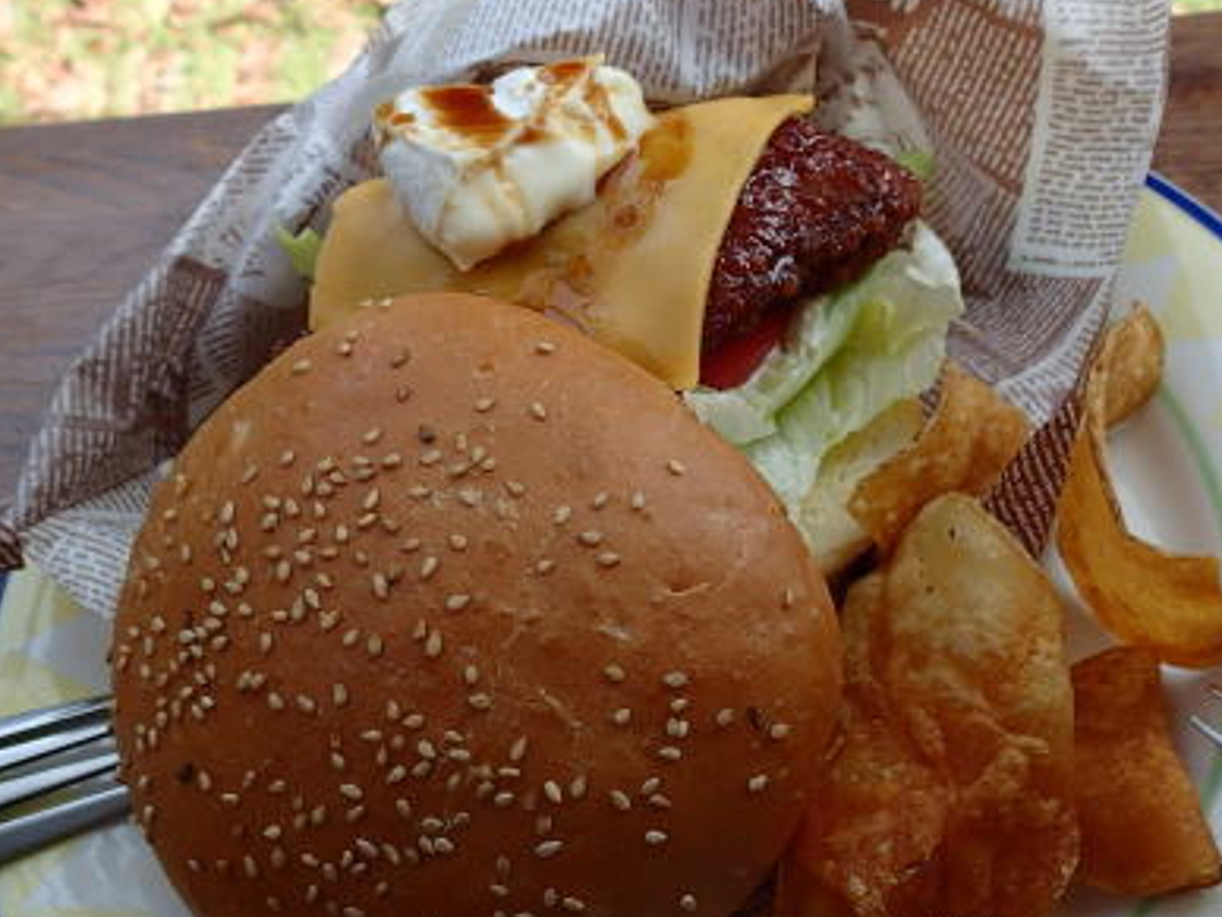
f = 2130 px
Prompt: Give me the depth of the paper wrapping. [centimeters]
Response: 39.4 cm

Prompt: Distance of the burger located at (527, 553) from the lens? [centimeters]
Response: 30.6 cm

